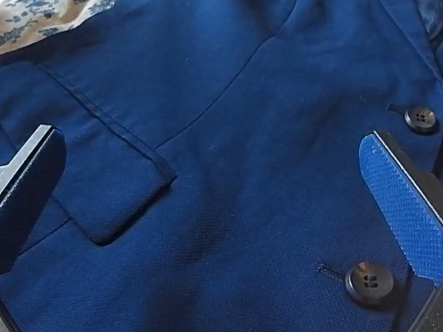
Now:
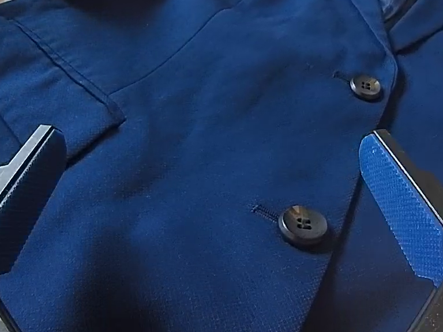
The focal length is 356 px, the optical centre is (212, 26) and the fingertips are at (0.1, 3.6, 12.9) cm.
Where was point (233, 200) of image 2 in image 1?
[297, 260]
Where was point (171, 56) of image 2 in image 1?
[218, 98]
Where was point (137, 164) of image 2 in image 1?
[194, 227]
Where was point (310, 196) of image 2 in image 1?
[375, 250]
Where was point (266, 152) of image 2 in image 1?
[327, 202]
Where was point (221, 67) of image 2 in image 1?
[272, 107]
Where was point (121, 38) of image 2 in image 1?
[162, 79]
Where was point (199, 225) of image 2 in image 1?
[265, 292]
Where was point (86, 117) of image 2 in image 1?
[133, 177]
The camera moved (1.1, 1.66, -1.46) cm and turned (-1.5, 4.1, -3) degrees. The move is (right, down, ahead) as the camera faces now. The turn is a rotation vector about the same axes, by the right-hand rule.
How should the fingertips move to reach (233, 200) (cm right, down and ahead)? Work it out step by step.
Same point in image 1: (297, 260)
Lens distortion: too large to triangulate
Estimated depth ≈ 12.4 cm
Right of the camera ≈ 0.8 cm
Down from the camera ≈ 6.6 cm
Offset = (right, down, depth) − fingertips = (0.8, 6.6, 12.4) − (0.1, 3.6, 12.9) = (0.7, 3.0, -0.5) cm
Is that point where the fingertips would close? no
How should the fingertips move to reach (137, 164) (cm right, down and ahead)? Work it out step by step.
Same point in image 1: (194, 227)
Lens distortion: too large to triangulate
Estimated depth ≈ 13.6 cm
Right of the camera ≈ -3.1 cm
Down from the camera ≈ 5.7 cm
Offset = (right, down, depth) − fingertips = (-3.1, 5.7, 13.6) − (0.1, 3.6, 12.9) = (-3.2, 2.1, 0.7) cm
Is that point where the fingertips would close? no
